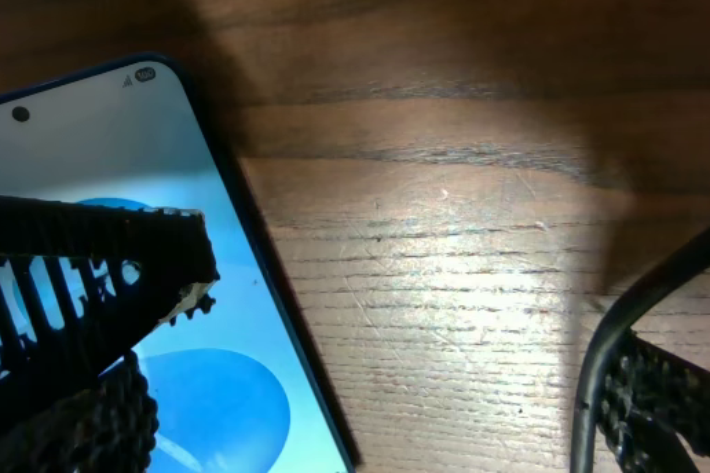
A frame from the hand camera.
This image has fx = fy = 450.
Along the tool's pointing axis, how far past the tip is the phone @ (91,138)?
Roughly 0.055 metres.
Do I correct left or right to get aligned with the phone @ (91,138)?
Left.
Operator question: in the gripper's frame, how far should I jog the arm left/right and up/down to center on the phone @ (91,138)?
0.077 metres left, 0.040 metres up.
